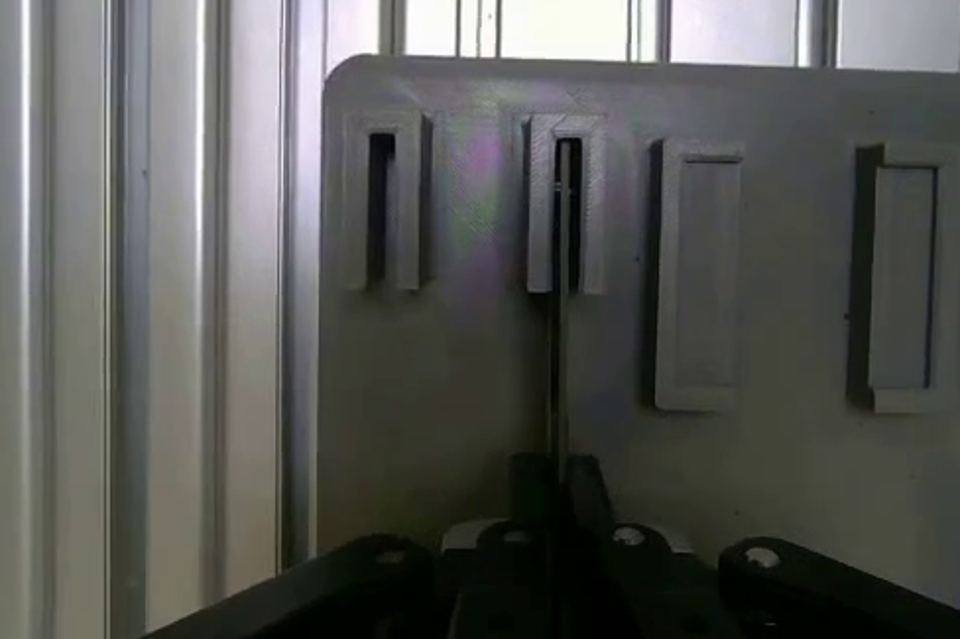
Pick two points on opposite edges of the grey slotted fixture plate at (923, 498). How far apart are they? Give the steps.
Actual size ≈ 10.8 cm
Opposite edges: (716, 547), (732, 68)
Apparent size = sqrt((732 - 716)^2 + (547 - 68)^2) = 479 px
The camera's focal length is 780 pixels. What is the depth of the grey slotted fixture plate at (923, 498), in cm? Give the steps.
Distance = focal length * actual size / apparent size = 780 * 10.8 / 479 = 17.6 cm
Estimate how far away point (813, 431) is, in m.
0.17
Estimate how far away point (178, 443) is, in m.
0.18
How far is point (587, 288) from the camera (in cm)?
15.0
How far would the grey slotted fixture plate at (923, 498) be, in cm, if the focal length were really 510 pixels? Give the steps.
Distance = focal length * actual size / apparent size = 510 * 10.8 / 479 = 11.5 cm
